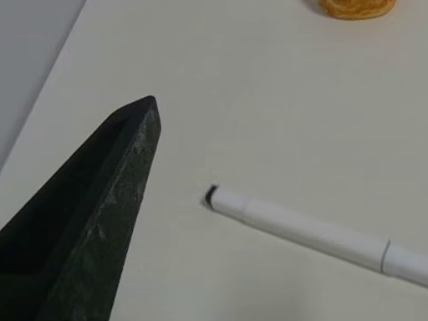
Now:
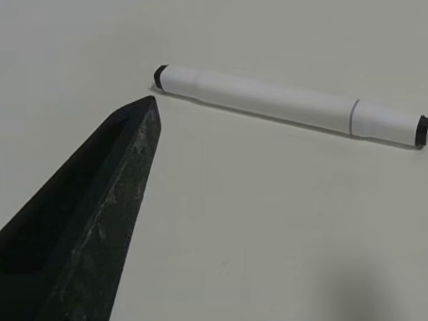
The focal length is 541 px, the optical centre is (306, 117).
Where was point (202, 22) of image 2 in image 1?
[241, 119]
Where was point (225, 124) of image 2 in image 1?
[268, 249]
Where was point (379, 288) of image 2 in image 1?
out of view
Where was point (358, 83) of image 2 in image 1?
[387, 203]
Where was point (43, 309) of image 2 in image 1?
on the gripper
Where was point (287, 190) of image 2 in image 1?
out of view
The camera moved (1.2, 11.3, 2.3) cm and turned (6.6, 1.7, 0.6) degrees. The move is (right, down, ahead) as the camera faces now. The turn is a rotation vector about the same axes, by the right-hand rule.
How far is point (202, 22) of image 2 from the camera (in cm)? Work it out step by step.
Match in image 1: (241, 119)
Lens distortion: small
Without the rotation = (241, 119) rotated by (-6.6, -1.7, -0.6) degrees = (224, 183)
Shift in y = 183 - 22 = 161 px
Pixels from centre = 183 - 117 = 66 px
Depth = (focal length * move down - pixels from centre * move ahead) / shift = (541 * 11.3 - 66 * 2.3) / 161 = (6113.3 - 151.8) / 161 = 5961.5 / 161 = 37.0 cm
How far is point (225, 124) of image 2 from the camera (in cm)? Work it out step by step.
Match in image 1: (268, 249)
Lens distortion: small
Without the rotation = (268, 249) rotated by (-6.6, -1.7, -0.6) degrees = (252, 318)
Shift in y = 318 - 124 = 194 px
Pixels from centre = 318 - 117 = 201 px
Depth = (focal length * move down - pixels from centre * move ahead) / shift = (541 * 11.3 - 201 * 2.3) / 194 = (6113.3 - 462.3) / 194 = 5651 / 194 = 29.1 cm
